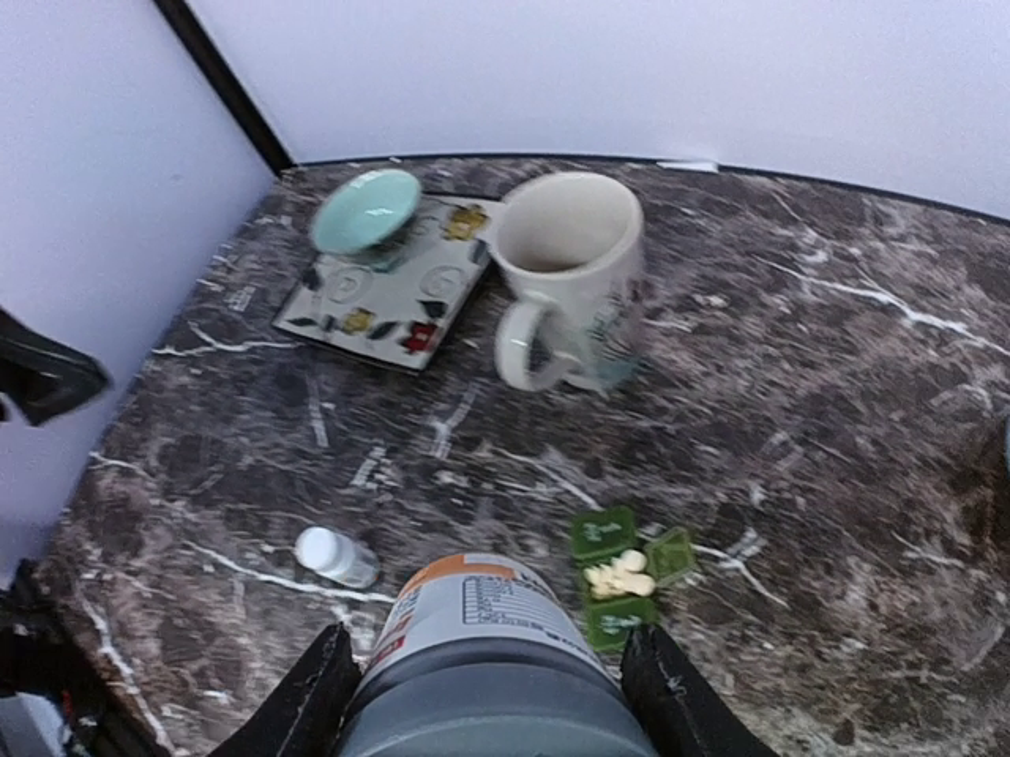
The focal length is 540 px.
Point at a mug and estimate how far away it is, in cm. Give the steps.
Position in the image: (565, 235)
Endpoints: (507, 281), (639, 281)
Size in pixels = 639 - 507 = 132 px
Actual size: about 8.0 cm
Distance = focal length * actual size / size in pixels = 540 * 8.0 / 132 = 32.7 cm
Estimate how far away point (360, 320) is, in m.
0.506
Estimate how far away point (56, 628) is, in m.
0.430
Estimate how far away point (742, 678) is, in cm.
26.5
